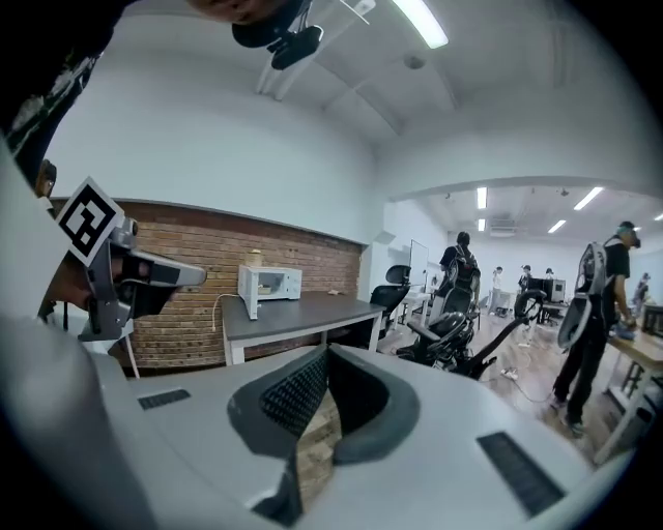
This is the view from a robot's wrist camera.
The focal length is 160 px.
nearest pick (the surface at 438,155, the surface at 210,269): surface at 210,269
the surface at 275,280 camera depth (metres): 1.35
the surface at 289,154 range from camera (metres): 1.30
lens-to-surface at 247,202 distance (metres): 1.11
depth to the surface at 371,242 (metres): 2.16
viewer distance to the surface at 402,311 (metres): 3.06
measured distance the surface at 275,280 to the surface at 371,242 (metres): 1.42
